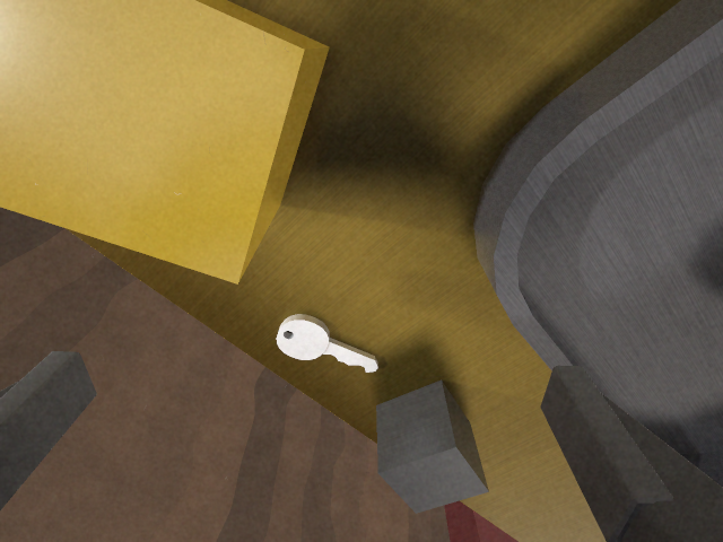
Q1. Tell me how far it is between the key at column 319, row 342 and the block at column 428, row 448.
A1. That's roughly 5.6 cm.

Q2. If you measured from the camera, would the cube at column 153, row 122 or the block at column 428, row 448 be closer?
A2. The cube is in front.

Q3. camera to the key at column 319, row 342 distance pls
A3. That's 15.0 cm.

Q4. What's nearer the camera in this picture, the spot at column 177, row 63 or the spot at column 619, row 227?
A4. The spot at column 177, row 63 is nearer the lens.

Q5. From the camera, how far is the spot at column 664, row 97?
A5. That's 10.5 cm.

Q6. Estimate the camera's range to the spot at column 308, row 208.
A6. 12.6 cm, roughly.

